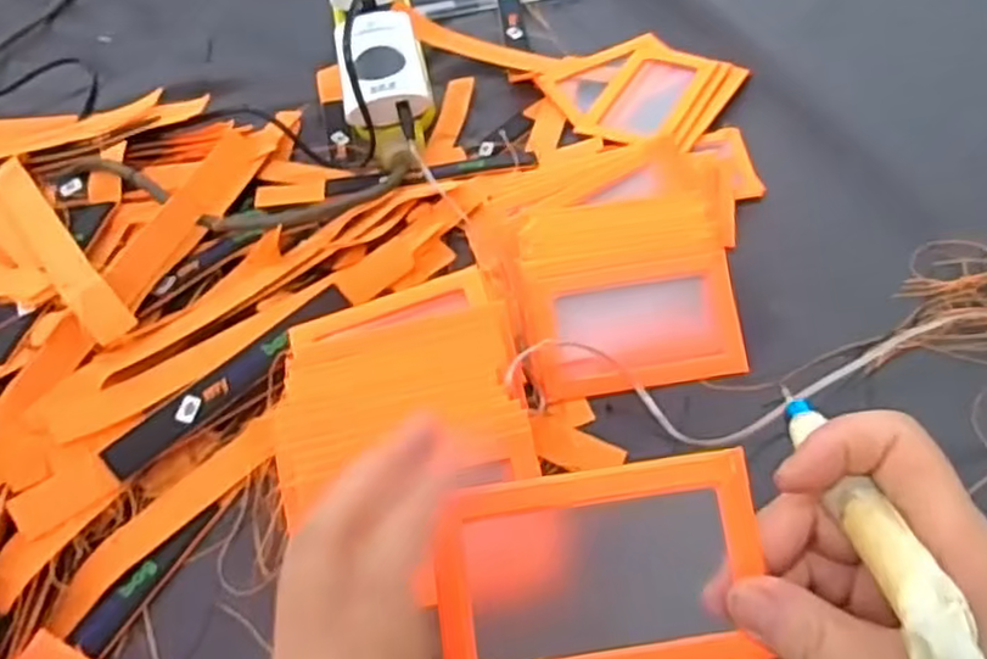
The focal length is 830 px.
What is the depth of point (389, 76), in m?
0.54
